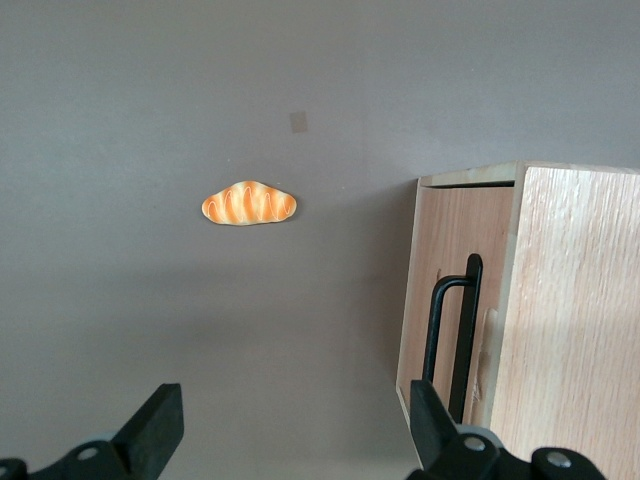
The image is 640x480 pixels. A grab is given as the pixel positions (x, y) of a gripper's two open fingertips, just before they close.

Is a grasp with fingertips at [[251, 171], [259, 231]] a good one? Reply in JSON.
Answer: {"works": true}

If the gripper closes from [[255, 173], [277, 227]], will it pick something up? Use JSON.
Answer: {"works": true}

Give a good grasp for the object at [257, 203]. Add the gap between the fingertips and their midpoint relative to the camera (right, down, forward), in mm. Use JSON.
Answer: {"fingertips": [[246, 174], [254, 229]], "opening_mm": 82, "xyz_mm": [-108, -65, 579]}

